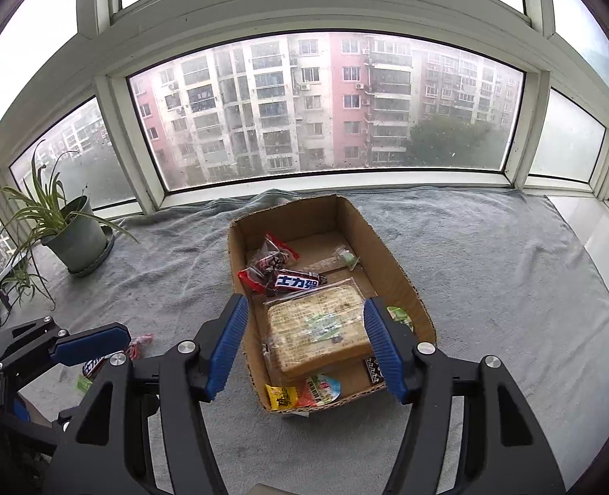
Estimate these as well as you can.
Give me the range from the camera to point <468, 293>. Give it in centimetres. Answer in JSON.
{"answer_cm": 28.2}
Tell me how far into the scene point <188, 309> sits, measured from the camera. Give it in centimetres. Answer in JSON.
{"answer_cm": 30.4}
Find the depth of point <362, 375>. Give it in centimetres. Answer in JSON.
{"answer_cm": 22.6}
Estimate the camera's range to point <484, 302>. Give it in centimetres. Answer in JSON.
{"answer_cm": 26.6}
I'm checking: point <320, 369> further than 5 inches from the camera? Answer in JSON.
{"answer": true}
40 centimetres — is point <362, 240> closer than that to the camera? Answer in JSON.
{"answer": true}
